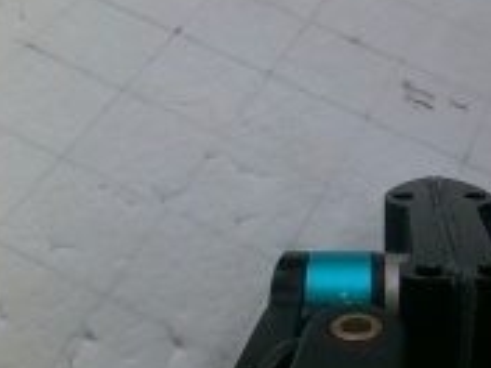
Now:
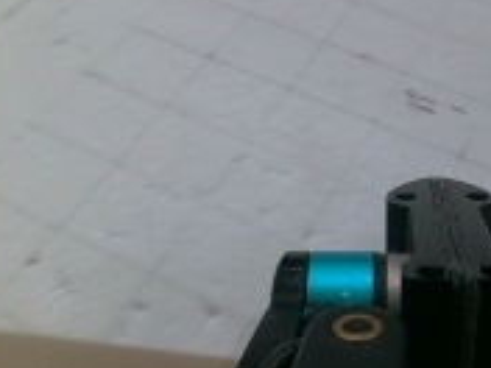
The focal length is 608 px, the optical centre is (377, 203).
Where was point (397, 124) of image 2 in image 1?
[392, 120]
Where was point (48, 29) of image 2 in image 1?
out of view
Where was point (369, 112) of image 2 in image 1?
[361, 106]
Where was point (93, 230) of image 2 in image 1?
[32, 239]
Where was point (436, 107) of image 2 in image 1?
[435, 102]
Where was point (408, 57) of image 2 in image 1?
[404, 42]
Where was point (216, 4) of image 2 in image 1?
out of view
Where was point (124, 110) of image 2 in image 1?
[71, 92]
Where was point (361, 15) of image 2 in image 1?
out of view
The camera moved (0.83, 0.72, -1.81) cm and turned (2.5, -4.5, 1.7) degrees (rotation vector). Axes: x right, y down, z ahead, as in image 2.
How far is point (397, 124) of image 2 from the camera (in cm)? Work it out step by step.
Same point in image 1: (392, 120)
Lens distortion: small
Corrected for the turn = (392, 120) rotated by (-2.5, 4.5, -1.7) degrees = (438, 145)
Shift in x = 438 − 397 = 41 px
Pixels from centre = 438 − 377 = 61 px
Depth = (focal length × move right − pixels from centre × move ahead) ÷ shift = (608 × 0.83 − 61 × (-1.81)) ÷ 41 = (504.64 − (-110.41)) ÷ 41 = 615.05 ÷ 41 = 15.0 cm
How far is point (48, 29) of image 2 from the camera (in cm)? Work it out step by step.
Same point in image 1: out of view, so can't triangulate
Estimated depth ≈ 16.0 cm
